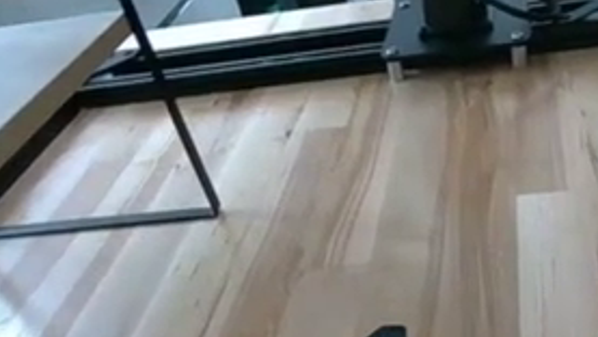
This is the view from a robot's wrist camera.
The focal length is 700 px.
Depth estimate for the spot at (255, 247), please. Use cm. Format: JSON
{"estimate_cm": 46.6}
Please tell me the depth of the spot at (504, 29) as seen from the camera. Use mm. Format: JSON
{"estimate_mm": 588}
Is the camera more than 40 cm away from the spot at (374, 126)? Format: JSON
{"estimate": true}
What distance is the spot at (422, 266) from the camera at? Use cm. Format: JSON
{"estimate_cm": 40.4}
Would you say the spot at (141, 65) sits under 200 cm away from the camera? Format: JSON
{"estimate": true}
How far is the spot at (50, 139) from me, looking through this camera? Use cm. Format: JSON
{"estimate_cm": 69.9}
